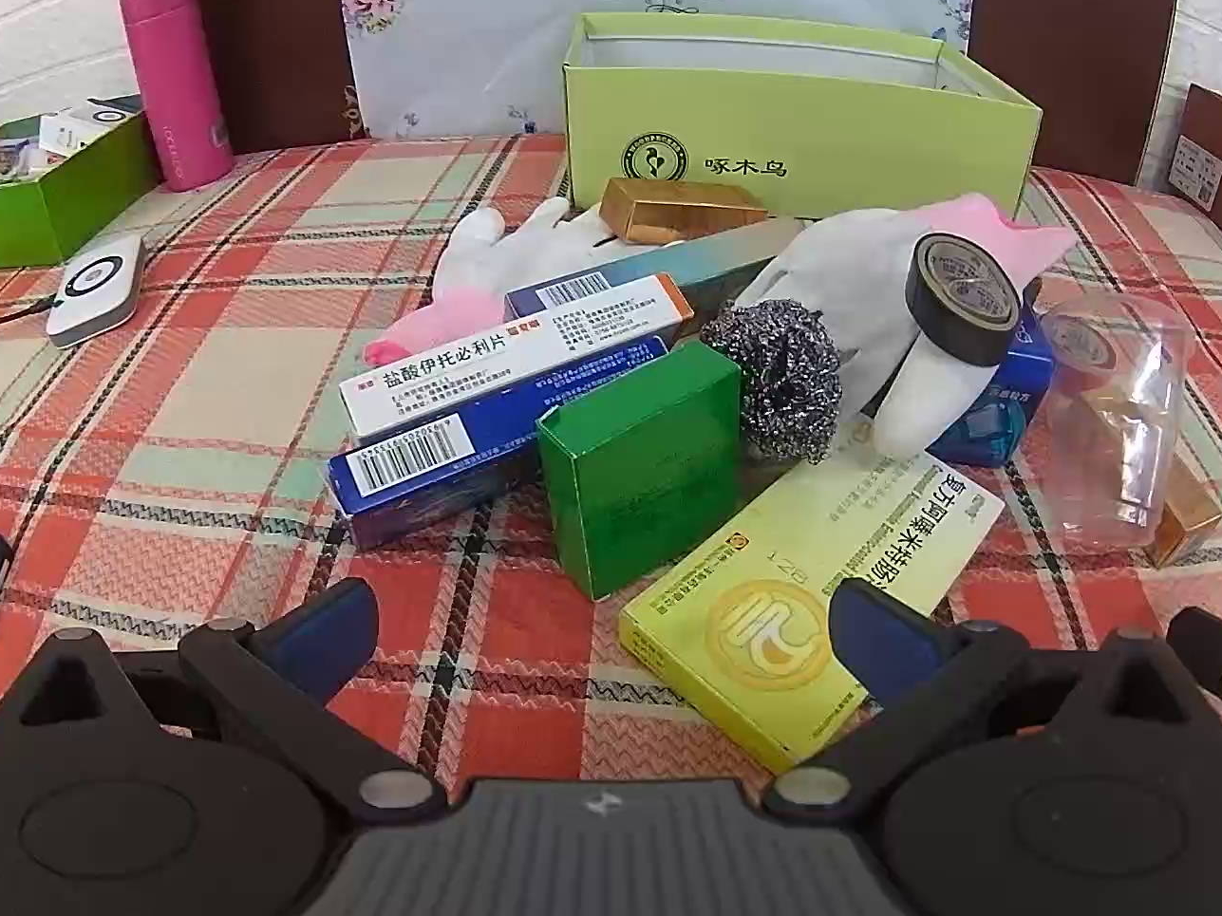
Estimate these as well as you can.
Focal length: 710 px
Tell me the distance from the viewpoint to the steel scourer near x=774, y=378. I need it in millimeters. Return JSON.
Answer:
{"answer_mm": 208}
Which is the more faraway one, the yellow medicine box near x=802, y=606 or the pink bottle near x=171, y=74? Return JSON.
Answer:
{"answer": "pink bottle"}
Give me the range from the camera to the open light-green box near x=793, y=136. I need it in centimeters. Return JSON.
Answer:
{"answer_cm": 35.5}
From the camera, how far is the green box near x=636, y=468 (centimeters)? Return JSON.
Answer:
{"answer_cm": 19.4}
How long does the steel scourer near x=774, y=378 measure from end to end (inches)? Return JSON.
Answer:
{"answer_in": 2.1}
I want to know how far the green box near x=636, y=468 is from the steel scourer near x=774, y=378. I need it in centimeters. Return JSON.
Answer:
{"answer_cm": 5.2}
